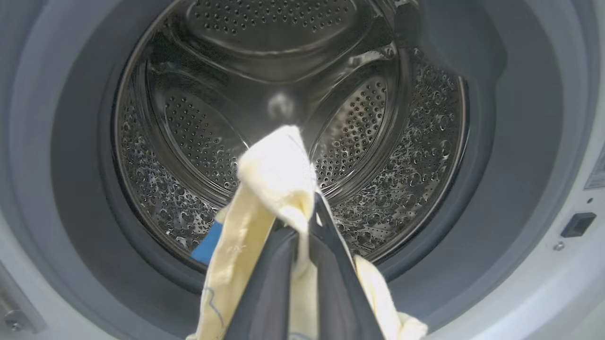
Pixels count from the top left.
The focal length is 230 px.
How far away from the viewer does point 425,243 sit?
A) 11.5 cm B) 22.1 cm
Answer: B)
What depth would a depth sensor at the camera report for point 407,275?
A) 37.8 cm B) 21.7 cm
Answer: B)
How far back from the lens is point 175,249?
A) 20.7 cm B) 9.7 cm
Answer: A)
